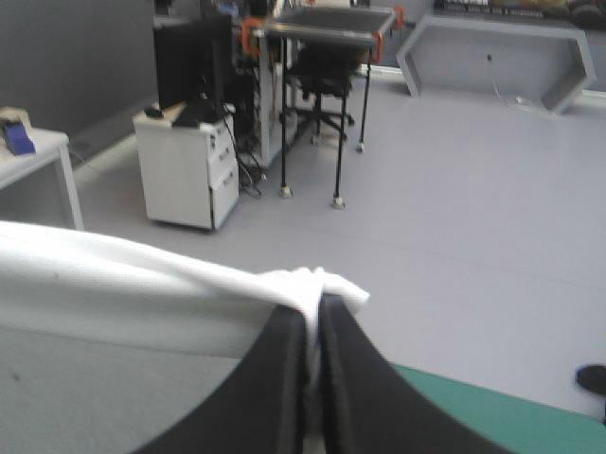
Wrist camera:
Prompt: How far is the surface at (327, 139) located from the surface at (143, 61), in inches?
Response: The distance is about 64.3 inches.

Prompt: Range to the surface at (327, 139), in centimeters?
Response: 387.7 centimeters.

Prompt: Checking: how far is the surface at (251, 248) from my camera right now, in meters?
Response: 2.470 meters from the camera.

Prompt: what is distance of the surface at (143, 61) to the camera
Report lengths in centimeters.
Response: I'd say 385.6 centimeters.

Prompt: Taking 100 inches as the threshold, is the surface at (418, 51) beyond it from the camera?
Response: Yes.

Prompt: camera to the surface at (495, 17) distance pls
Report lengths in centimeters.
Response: Somewhere near 407.7 centimeters.

